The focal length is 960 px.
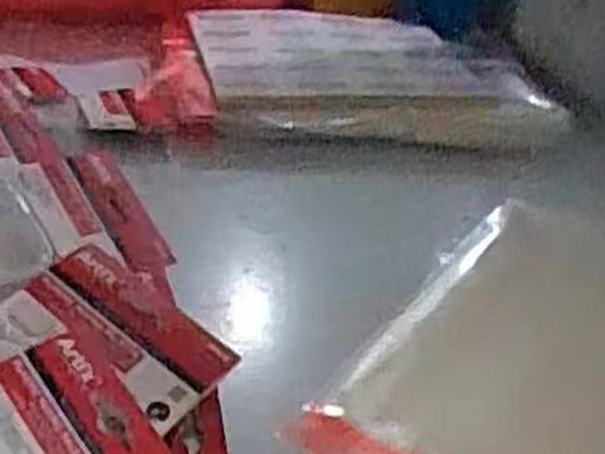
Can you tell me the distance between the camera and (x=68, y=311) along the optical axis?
455 millimetres

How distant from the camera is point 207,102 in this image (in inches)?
28.40

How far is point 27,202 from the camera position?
0.57 m

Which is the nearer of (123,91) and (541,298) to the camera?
(541,298)

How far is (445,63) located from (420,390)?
0.36 metres

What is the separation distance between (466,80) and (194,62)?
0.728 ft

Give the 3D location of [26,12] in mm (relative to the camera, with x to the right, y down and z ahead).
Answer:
(-272, -211, 959)

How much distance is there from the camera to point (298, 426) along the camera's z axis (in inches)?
18.75

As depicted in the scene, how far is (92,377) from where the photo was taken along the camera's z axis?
1.413 feet

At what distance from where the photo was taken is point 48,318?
17.83 inches

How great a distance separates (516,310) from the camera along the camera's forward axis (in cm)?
58.9

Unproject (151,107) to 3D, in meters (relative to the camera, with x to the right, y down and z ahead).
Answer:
(-0.117, -0.093, 0.751)

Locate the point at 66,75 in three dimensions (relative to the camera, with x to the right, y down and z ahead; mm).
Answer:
(-194, -124, 798)

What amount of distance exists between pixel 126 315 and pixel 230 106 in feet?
0.96

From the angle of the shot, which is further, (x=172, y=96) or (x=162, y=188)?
(x=172, y=96)

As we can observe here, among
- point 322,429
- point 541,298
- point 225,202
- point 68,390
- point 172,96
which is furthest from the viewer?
point 172,96

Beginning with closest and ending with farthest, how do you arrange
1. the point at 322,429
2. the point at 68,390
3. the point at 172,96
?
the point at 68,390 < the point at 322,429 < the point at 172,96

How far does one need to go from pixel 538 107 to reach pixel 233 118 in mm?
243

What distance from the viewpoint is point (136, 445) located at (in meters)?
0.42

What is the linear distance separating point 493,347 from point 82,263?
243 millimetres

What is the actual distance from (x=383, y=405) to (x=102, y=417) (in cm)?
15.4

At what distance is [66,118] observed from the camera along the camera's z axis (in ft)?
2.34

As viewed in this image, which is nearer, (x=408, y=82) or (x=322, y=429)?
(x=322, y=429)
